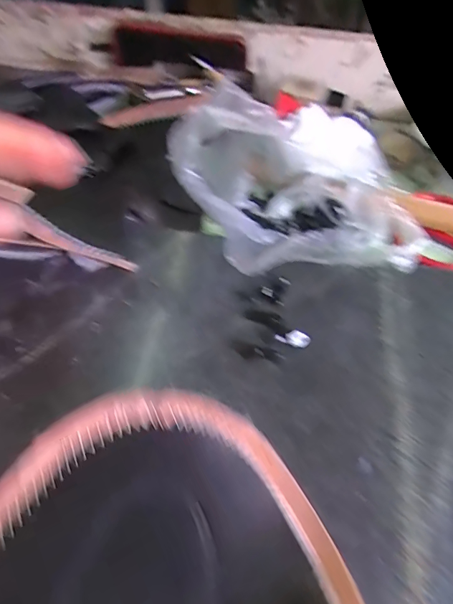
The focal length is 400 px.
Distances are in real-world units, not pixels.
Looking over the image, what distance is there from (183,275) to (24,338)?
12.6cm

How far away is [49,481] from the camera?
22.2cm

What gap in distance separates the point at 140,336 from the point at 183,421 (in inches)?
3.49

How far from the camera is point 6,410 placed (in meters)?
0.26

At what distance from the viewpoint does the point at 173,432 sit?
228 millimetres

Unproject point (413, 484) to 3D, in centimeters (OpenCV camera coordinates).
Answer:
(11.4, 11.2, 24.5)

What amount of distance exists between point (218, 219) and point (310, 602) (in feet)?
0.76

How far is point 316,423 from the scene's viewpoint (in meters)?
0.26

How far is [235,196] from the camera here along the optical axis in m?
0.39

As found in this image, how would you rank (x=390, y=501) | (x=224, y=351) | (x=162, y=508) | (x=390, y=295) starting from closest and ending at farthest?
(x=162, y=508) < (x=390, y=501) < (x=224, y=351) < (x=390, y=295)

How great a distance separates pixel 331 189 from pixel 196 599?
332 mm

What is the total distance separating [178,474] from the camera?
223 mm

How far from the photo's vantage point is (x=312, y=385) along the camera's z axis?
0.28m

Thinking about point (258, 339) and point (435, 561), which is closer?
point (435, 561)

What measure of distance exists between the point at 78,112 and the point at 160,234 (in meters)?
0.20

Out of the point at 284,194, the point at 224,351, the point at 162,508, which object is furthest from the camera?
the point at 284,194

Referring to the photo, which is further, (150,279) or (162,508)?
(150,279)

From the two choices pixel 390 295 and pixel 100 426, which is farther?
pixel 390 295

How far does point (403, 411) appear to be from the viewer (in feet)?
0.88

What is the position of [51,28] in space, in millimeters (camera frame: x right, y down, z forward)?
(-217, -339, 495)

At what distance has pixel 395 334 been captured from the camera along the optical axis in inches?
11.91

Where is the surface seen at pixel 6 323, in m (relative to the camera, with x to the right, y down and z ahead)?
(-0.163, 0.016, 0.295)

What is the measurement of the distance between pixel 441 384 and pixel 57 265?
0.30 metres
